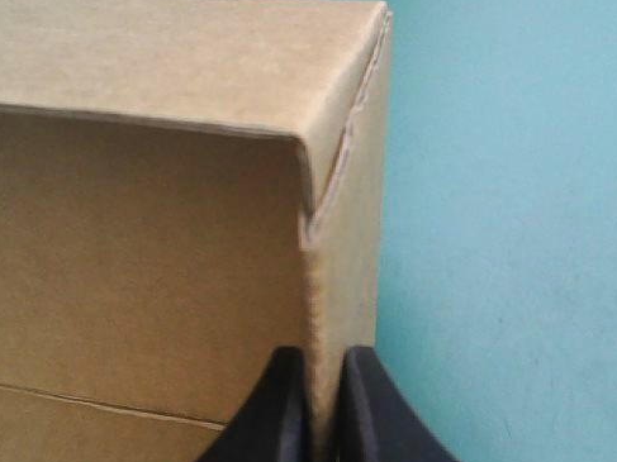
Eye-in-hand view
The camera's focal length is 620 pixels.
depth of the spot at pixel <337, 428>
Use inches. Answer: Around 4.3 in.
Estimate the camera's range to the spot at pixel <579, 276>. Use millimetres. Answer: Maybe 337 mm.
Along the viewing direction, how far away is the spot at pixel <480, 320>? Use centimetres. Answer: Maybe 33.9 cm.
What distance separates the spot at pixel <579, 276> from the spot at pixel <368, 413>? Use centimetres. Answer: It comes to 28.0 cm.
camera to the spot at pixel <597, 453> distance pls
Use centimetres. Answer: 31.0 cm from the camera.
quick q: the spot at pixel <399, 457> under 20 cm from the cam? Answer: Yes.
